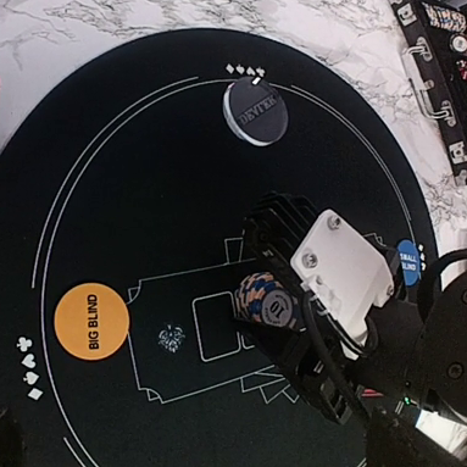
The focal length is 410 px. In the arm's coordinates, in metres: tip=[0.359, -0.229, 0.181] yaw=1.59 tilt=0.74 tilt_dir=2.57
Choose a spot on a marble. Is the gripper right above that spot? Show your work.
Marble: pixel (20, 4)
Going straight down, the gripper lands at: (72, 352)
Error right in the picture ≈ -0.053 m
Error up in the picture ≈ 0.246 m
Picture right, in the arm's axes = (cos(yaw), sin(yaw)) = (cos(1.59), sin(1.59)) = (-0.019, 1.000)
Picture up, in the arm's axes = (-sin(yaw), cos(yaw)) = (-1.000, -0.019)
Move = error right × picture right + error up × picture up = -0.053 × (-0.019, 1.000) + 0.246 × (-1.000, -0.019) = (-0.245, -0.058) m
Goal = tip + move = (0.359, -0.229) + (-0.245, -0.058) = (0.114, -0.287) m
Distance to move = √((-0.245)² + (-0.058)²) = 0.252 m
Lined up (within 0.02 m)? 0.252 ≥ 0.02, so no
